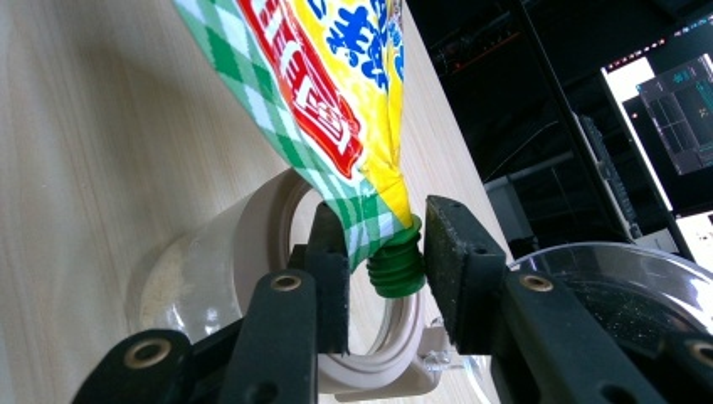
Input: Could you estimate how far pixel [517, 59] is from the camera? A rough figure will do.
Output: 174 cm
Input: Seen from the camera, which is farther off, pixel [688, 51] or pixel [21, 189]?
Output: pixel [688, 51]
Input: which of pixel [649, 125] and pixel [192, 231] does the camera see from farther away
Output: pixel [649, 125]
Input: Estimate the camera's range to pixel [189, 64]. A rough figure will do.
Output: 22 cm
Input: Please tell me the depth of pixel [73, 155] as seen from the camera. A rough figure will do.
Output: 16 cm
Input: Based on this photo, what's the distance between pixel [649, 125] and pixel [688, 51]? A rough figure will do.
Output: 26 cm
